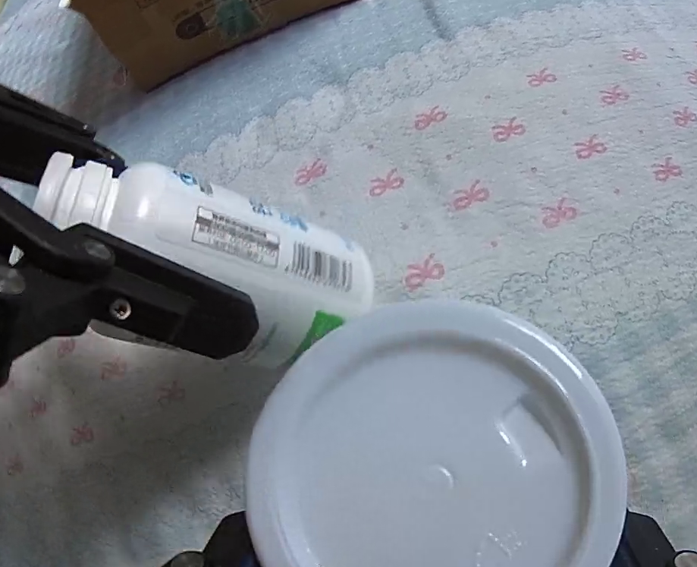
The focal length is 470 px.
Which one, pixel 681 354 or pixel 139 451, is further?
pixel 139 451

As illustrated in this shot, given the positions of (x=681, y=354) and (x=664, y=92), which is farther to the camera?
(x=664, y=92)

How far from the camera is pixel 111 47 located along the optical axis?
9.36 inches

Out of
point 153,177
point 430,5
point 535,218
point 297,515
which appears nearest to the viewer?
point 297,515

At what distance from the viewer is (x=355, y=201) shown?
20.2 centimetres

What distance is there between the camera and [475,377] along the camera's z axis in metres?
0.077

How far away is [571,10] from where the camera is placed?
0.718 ft

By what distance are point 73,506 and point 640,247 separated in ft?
0.927

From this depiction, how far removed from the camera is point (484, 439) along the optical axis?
2.85 inches

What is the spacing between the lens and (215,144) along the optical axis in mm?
242

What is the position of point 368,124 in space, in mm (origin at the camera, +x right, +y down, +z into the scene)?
(8, -77, 216)

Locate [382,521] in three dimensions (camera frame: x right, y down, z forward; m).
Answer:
(0.005, 0.039, 0.071)

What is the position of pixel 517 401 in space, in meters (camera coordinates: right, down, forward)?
(0.029, 0.020, 0.074)

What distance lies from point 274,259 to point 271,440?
5.7 cm

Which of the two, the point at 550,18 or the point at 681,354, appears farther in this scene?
the point at 550,18

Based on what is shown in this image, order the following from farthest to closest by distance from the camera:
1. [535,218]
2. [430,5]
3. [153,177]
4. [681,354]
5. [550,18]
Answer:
[430,5], [550,18], [535,218], [681,354], [153,177]

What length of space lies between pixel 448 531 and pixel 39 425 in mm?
230

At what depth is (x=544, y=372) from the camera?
73 mm

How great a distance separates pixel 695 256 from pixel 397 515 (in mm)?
165

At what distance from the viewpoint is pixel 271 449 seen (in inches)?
3.08

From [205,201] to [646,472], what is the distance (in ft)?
0.543

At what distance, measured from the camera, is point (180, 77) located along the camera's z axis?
278 millimetres

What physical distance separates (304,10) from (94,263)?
25.2 cm
